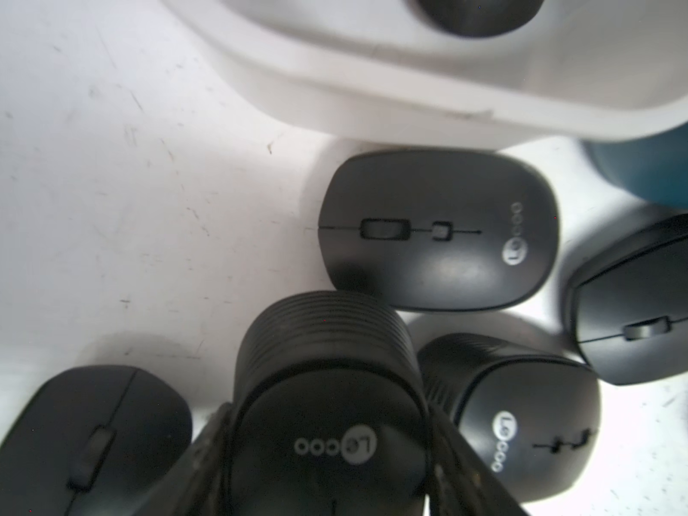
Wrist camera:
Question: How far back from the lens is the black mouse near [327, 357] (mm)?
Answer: 73 mm

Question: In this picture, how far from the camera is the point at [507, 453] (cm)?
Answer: 11.2 cm

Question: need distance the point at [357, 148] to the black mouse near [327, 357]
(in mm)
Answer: 84 mm

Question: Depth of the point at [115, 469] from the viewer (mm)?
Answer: 90 mm

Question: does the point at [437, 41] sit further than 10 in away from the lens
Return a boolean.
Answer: false

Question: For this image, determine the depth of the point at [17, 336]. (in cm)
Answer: 10.0 cm

